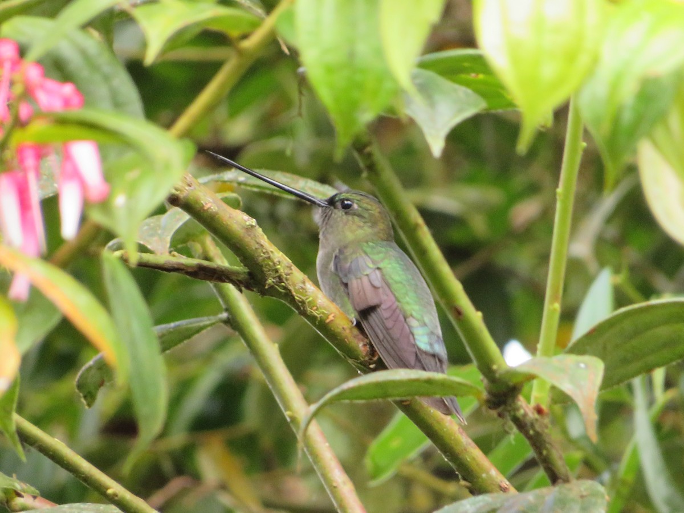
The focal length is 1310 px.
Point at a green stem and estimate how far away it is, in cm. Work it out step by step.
Location: (461, 309)
Endpoints: (359, 139), (560, 479)
Size in pixels = √((560 − 359)² + (479 − 139)²) = 395 px
True size ≈ 10.0 cm
Depth = focal length × true size / size in pixels = 1310 × 10.0 / 395 = 33.2 cm
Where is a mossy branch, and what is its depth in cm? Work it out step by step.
Location: (327, 321)
Endpoints: (182, 181), (513, 490)
Size in pixels = √((513 − 182)² + (490 − 181)²) = 453 px
True size ≈ 11.5 cm
Depth = focal length × true size / size in pixels = 1310 × 11.5 / 453 = 33.3 cm
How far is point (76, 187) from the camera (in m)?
0.255
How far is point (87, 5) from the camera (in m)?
0.249
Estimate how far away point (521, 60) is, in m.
0.244
